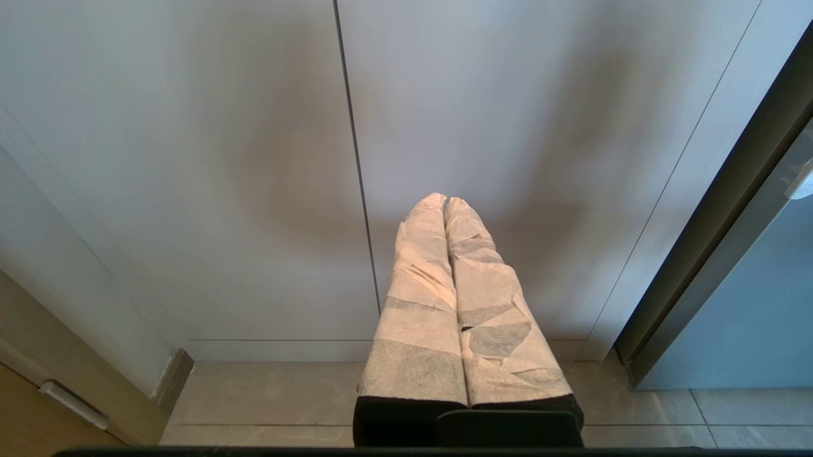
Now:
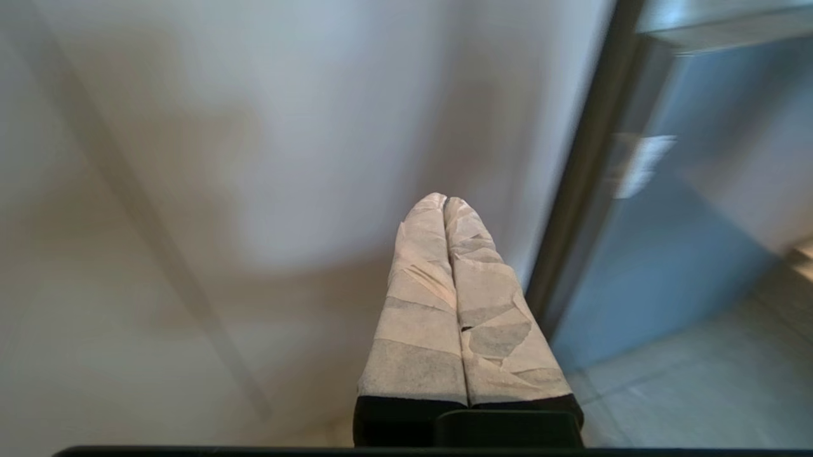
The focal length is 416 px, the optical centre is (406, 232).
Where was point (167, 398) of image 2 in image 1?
[320, 294]
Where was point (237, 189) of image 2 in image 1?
[432, 124]
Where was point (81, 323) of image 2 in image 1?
[288, 210]
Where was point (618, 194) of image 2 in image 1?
[793, 194]
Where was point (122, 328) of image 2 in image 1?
[312, 223]
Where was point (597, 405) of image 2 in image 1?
[705, 432]
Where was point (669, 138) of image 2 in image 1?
out of view
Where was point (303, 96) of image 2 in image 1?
[508, 52]
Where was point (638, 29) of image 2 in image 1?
out of view
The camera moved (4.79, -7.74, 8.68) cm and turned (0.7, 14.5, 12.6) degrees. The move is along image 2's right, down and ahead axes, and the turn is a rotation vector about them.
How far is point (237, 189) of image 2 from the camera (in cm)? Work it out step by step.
Match in image 1: (432, 124)
Lens distortion: small
With the camera's turn undone = (432, 124) rotated by (-0.7, -14.5, -12.6) degrees = (302, 136)
Disparity in x = 302 - 237 = 65 px
Pixels from centre = 302 - 406 = -104 px
Depth = (focal length × move right - pixels from centre × move ahead) / disparity = (416 × 4.79 - (-104) × 8.68) / 65 = (1992.64 - (-902.72)) / 65 = 2895.36 / 65 = 44.5 cm
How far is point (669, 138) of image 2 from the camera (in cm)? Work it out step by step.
Match in image 1: out of view, so can't triangulate
Estimated depth ≈ 49.1 cm
